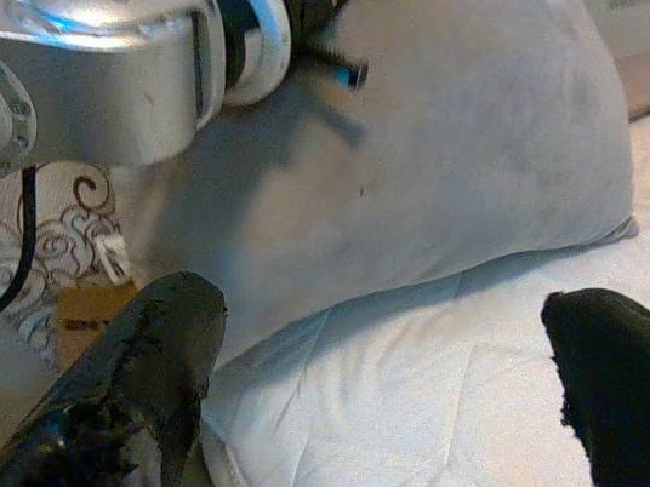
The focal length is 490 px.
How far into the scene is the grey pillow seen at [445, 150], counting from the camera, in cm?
It's roughly 29.8 cm from the lens.
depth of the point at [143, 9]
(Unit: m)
It's 0.149 m away.
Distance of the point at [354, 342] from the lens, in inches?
Depth: 13.7 in.
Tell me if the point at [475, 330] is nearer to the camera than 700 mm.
yes
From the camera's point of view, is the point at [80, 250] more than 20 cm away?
yes
